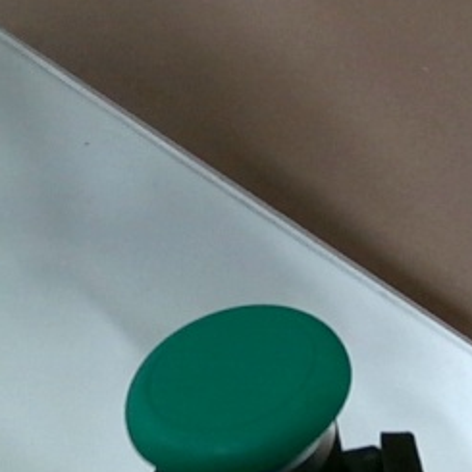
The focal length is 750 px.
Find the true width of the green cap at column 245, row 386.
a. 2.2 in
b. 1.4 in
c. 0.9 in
b. 1.4 in
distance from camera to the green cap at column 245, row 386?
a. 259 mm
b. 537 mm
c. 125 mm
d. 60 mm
c. 125 mm
